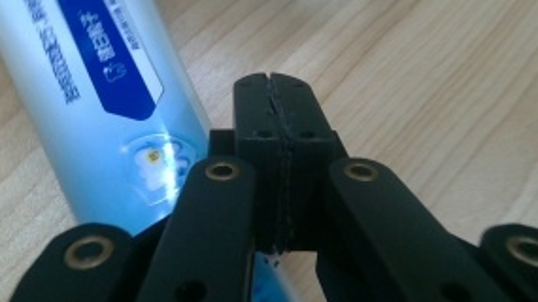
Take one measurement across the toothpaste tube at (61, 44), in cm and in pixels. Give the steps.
True span ≈ 4.1 cm
Opposite edges: (9, 70), (153, 1)
Apparent span = √((153 − 9)² + (70 − 1)²) = 160 px
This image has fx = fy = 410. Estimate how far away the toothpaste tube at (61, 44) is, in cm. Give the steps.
Depth = focal length × true span ÷ apparent span = 410 × 4.1 ÷ 160 = 10.5 cm
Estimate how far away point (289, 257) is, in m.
0.114
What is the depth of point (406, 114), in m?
0.138
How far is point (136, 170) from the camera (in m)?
0.086
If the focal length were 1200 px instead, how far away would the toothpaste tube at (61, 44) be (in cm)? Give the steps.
Depth = focal length × true span ÷ apparent span = 1200 × 4.1 ÷ 160 = 30.8 cm
